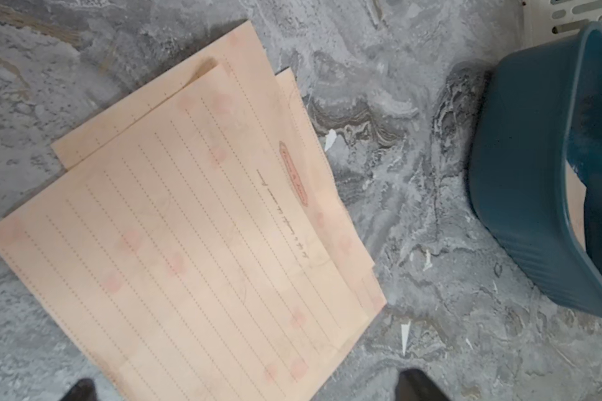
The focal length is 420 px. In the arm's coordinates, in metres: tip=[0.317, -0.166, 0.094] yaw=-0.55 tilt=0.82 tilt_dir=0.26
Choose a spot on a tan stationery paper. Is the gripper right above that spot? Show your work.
Tan stationery paper: at (168, 251)
Going straight down, the gripper lands at: (128, 310)
Error right in the image: about 0.015 m
Error up in the image: about 0.020 m
Image right, in the arm's axes = (cos(yaw), sin(yaw)) = (cos(-0.55), sin(-0.55)) = (0.853, -0.523)
Image up, in the arm's axes = (-sin(yaw), cos(yaw)) = (0.523, 0.853)
Move = error right * image right + error up * image up = 0.015 * (0.853, -0.523) + 0.020 * (0.523, 0.853) = (0.023, 0.009) m
Target = tip + move = (0.317, -0.166) + (0.023, 0.009) = (0.340, -0.157) m
Distance to move = sqrt(0.023^2 + 0.009^2) = 0.025 m
Lined up (within 0.02 m)? 0.025 >= 0.02, so no
